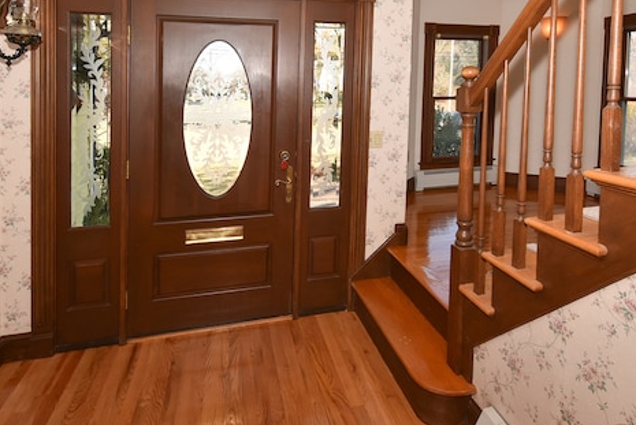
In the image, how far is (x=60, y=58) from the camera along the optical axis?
309 cm

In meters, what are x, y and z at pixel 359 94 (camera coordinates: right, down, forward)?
(0.28, -0.78, 3.56)

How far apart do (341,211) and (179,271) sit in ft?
3.70

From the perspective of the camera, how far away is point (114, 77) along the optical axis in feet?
10.4

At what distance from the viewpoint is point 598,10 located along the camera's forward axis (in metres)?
5.08

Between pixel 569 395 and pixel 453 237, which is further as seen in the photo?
pixel 453 237

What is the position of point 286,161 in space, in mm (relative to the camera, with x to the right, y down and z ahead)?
(-203, -332, 3537)

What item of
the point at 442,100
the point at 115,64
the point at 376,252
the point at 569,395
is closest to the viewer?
the point at 569,395

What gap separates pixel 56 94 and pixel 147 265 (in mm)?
1122

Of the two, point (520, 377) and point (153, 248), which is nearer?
point (520, 377)

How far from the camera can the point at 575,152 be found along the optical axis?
1673mm

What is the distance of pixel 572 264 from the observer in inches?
67.5

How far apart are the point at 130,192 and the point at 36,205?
508 mm

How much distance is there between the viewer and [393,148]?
3.71m

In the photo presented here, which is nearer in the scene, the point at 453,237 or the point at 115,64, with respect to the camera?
the point at 115,64

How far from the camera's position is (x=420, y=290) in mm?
3249

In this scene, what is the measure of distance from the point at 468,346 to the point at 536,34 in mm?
4275

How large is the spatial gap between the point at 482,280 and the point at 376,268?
5.01 feet

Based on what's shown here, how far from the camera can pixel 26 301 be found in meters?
3.26

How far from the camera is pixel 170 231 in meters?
3.43

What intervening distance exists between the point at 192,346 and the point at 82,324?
662 millimetres

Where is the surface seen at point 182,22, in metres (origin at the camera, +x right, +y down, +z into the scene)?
(-0.81, -1.14, 3.25)

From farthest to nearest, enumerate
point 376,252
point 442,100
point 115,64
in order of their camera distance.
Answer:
point 442,100 > point 376,252 > point 115,64
